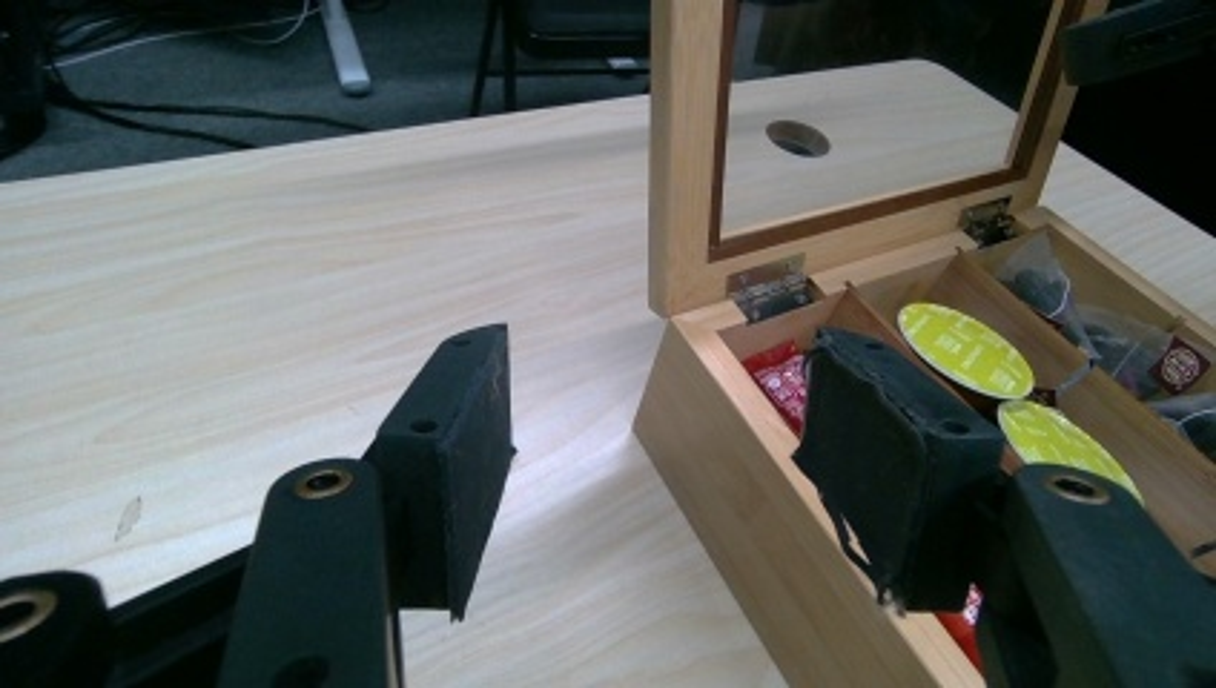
distance from the hinge @ (770, 288) to the lid @ (858, 116)?
(A) 15.9 cm (B) 7.6 cm (C) 33.3 cm (D) 3.6 cm
-> (B)
What gripper opening do I need for the hinge @ (770, 288)?
-> 1.9 cm
Find the distance between the hinge @ (770, 288) and the camera.
(A) 24.1 cm (B) 12.6 cm
-> (A)
